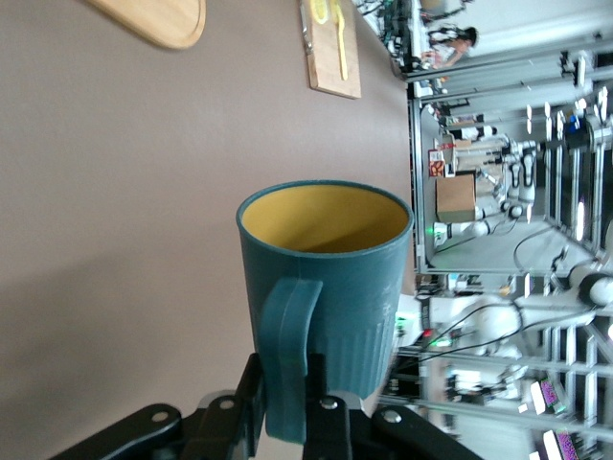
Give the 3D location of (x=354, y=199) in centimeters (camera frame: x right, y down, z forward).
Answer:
(2.4, -1.8, 19.4)

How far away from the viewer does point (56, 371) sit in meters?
0.272

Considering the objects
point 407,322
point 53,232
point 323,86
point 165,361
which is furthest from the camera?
point 407,322

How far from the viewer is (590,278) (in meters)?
1.154

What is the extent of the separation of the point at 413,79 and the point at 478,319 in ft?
3.870

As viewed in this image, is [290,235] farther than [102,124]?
No

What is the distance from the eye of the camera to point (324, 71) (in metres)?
0.746

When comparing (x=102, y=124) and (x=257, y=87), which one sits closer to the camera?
(x=102, y=124)

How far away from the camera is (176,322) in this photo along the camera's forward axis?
0.385 metres

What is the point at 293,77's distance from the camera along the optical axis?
0.654m

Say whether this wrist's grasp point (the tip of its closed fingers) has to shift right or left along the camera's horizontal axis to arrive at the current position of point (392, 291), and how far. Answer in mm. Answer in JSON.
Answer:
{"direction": "right", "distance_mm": 44}

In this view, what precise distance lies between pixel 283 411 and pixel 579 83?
1.907 meters

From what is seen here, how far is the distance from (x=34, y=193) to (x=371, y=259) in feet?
0.831

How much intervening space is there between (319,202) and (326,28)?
2.280 ft

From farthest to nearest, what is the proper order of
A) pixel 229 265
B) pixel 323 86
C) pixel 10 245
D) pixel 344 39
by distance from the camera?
1. pixel 344 39
2. pixel 323 86
3. pixel 229 265
4. pixel 10 245

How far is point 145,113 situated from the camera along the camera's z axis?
1.153ft

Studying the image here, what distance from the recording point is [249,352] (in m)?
0.512

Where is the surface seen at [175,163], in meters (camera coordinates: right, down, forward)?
(-0.140, -0.074, 0.387)

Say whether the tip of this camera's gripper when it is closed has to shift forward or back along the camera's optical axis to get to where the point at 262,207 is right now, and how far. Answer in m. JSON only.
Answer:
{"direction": "forward", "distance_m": 0.020}

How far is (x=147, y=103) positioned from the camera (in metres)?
0.354

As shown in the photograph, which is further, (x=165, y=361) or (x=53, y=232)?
(x=165, y=361)

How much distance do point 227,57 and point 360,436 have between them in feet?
1.568

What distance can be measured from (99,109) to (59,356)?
19.8cm

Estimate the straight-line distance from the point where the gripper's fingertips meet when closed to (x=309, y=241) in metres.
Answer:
0.072

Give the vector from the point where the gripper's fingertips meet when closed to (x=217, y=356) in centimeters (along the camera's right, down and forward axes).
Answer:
(-10.0, 8.6, 28.2)

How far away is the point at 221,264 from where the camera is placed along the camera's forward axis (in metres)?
0.457

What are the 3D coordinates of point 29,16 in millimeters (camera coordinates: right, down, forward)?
(-197, -153, 260)
